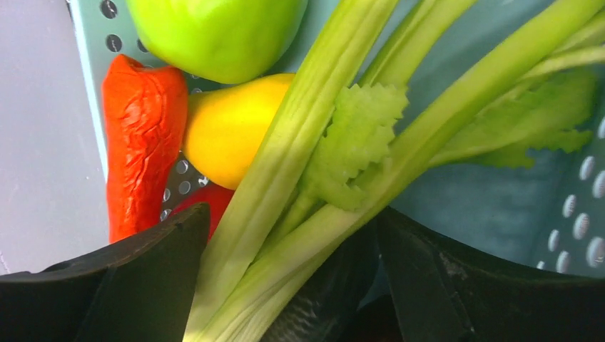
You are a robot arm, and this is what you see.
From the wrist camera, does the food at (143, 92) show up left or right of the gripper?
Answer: left
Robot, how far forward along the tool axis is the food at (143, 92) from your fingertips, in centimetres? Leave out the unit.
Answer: 4
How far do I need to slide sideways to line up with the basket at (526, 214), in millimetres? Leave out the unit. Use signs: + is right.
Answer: +108
